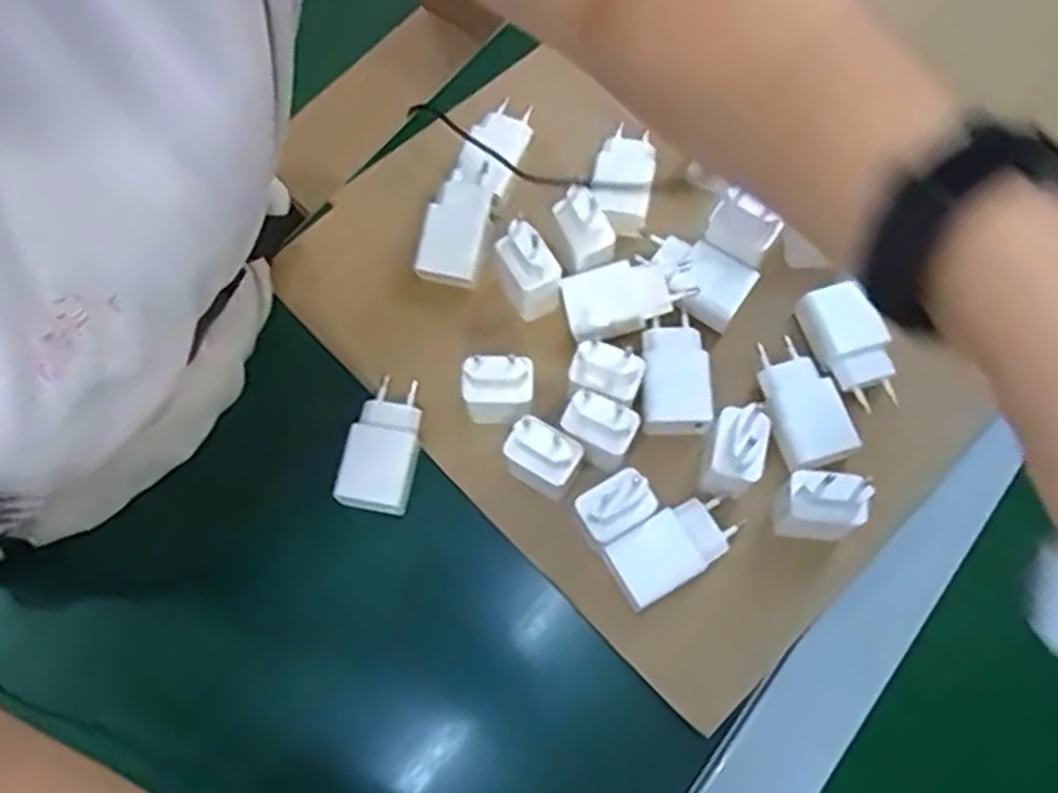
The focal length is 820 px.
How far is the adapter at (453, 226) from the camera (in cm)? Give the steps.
Edges: (467, 180), (441, 283)
Actual size ≈ 6.8 cm
Apparent size = √((467 − 441)² + (283 − 180)²) = 106 px
Depth = focal length × actual size / apparent size = 820 × 6.8 / 106 = 52.6 cm
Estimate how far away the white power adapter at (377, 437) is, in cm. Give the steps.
Edges: (387, 375), (357, 508)
Actual size ≈ 8.1 cm
Apparent size = √((387 − 357)² + (508 − 375)²) = 136 px
Depth = focal length × actual size / apparent size = 820 × 8.1 / 136 = 48.8 cm
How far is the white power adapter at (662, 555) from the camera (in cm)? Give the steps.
Edges: (625, 596), (738, 525)
Actual size ≈ 7.5 cm
Apparent size = √((738 − 625)² + (596 − 525)²) = 133 px
Depth = focal length × actual size / apparent size = 820 × 7.5 / 133 = 46.2 cm
